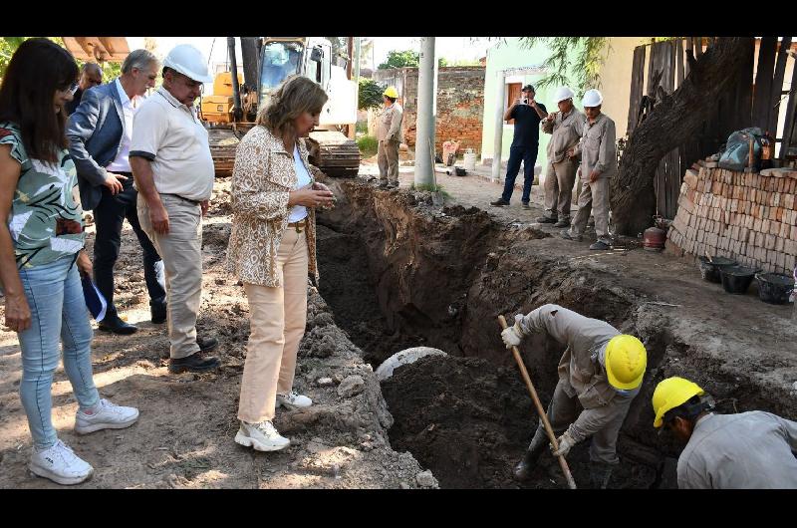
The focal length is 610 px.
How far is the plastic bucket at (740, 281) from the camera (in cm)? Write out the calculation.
Edges: (719, 273), (756, 273)
Real size: about 34.6 cm
Size in pixels = 756 - 719 = 37 px
Distance from the camera = focal length * real size / size in pixels = 610 * 34.6 / 37 = 570.4 cm
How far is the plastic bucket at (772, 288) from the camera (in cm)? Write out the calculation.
Edges: (756, 287), (794, 287)
Real size: about 33.5 cm
Size in pixels = 794 - 756 = 38 px
Distance from the camera = focal length * real size / size in pixels = 610 * 33.5 / 38 = 537.8 cm
